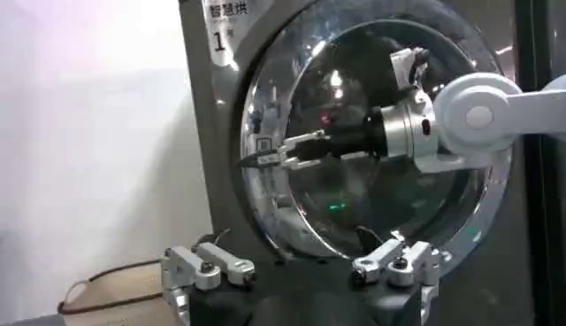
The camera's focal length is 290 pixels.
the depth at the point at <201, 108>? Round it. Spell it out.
fifty-four centimetres
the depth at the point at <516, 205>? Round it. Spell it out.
sixty-five centimetres
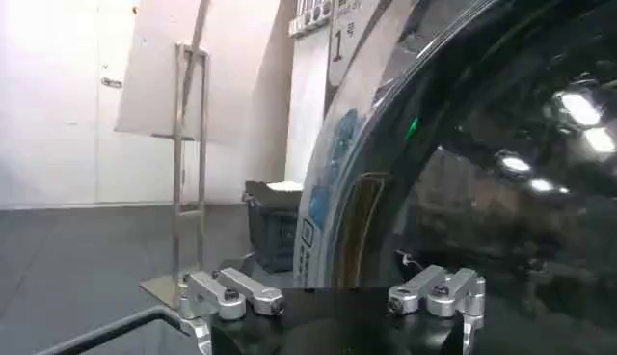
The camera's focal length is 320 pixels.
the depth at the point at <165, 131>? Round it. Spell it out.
one hundred thirty-six centimetres
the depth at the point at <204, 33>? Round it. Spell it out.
one hundred thirty-one centimetres
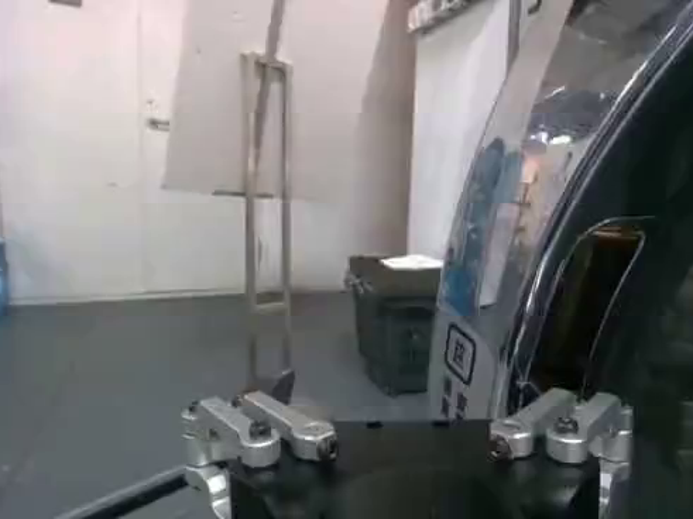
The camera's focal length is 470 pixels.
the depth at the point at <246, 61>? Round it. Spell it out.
one hundred twenty-six centimetres
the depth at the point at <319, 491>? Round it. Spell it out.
twelve centimetres
